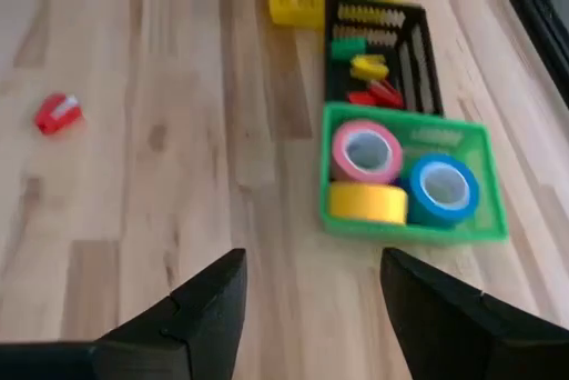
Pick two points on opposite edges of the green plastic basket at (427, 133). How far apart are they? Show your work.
Real span ≈ 15.1 cm
Edges: (320, 168), (497, 180)
Span in pixels = √((497 - 320)² + (180 - 168)²) = 177 px
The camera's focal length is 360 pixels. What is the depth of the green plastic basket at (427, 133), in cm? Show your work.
Distance from the camera = focal length · real span / span in pixels = 360 · 15.1 / 177 = 30.7 cm
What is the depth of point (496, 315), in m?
0.07
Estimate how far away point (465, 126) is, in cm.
32.0
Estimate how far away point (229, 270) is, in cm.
8.9
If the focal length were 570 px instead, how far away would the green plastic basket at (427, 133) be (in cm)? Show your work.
Distance from the camera = focal length · real span / span in pixels = 570 · 15.1 / 177 = 48.6 cm
